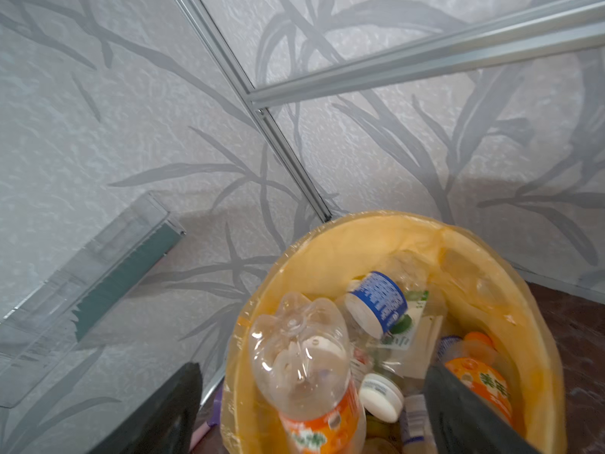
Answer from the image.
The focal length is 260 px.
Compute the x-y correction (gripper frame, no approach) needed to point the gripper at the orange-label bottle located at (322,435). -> Move 10mm to the right and 160mm down.
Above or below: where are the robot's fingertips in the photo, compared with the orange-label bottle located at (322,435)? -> In the photo, the robot's fingertips are above the orange-label bottle located at (322,435).
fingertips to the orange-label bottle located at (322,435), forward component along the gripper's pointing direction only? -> Around 60mm forward.
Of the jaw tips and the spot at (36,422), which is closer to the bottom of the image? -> The spot at (36,422) is closer to the bottom edge than the jaw tips.
